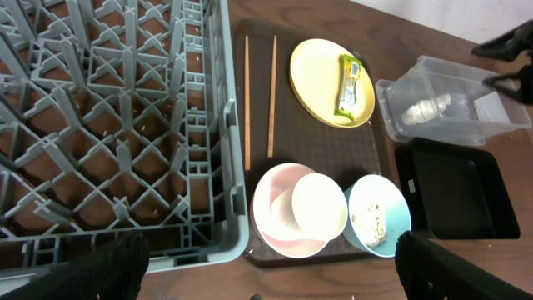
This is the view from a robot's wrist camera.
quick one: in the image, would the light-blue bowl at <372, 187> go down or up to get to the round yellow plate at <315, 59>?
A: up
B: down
A
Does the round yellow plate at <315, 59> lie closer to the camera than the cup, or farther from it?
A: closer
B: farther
B
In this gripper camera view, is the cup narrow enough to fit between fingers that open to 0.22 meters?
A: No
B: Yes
B
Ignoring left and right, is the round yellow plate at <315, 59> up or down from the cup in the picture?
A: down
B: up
B
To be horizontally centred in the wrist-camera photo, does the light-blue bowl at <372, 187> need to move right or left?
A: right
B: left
B
